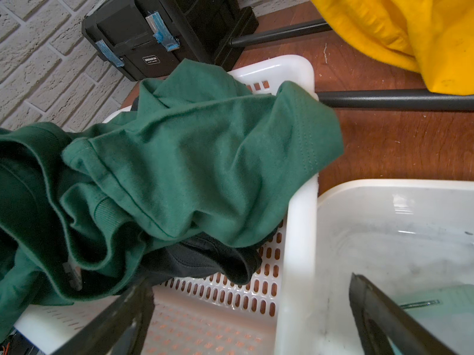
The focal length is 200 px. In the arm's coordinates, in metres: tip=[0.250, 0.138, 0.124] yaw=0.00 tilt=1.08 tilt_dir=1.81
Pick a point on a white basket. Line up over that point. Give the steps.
White basket: at (212, 316)
Going straight down, the gripper lands at: (303, 299)
Offset right in the image ≈ -0.091 m
Offset up in the image ≈ -0.014 m
Image right, in the arm's axes = (cos(yaw), sin(yaw)) = (cos(0.00), sin(0.00)) = (1.000, 0.000)
Image up, in the arm's axes = (-sin(yaw), cos(yaw)) = (0.000, 1.000)
Move = offset right × image right + offset up × image up = -0.091 × (1.000, 0.000) + (-0.014) × (0.000, 1.000) = (-0.091, -0.014) m
Target = tip + move = (0.250, 0.138) + (-0.091, -0.014) = (0.159, 0.124) m
Distance to move = √((-0.091)² + (-0.014)²) = 0.092 m
Lined up to begin with (within 0.02 m)? 0.092 ≥ 0.02, so no
